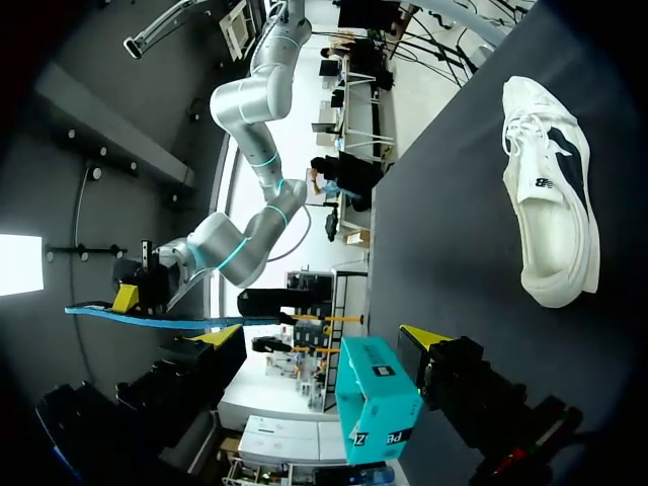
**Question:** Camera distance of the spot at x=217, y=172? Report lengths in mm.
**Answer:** approx. 2888 mm

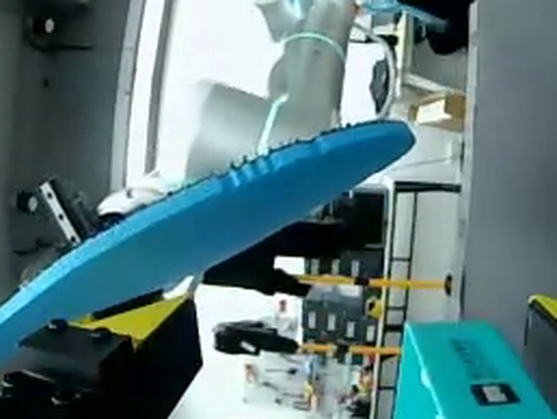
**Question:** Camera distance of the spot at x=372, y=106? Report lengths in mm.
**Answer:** approx. 3145 mm

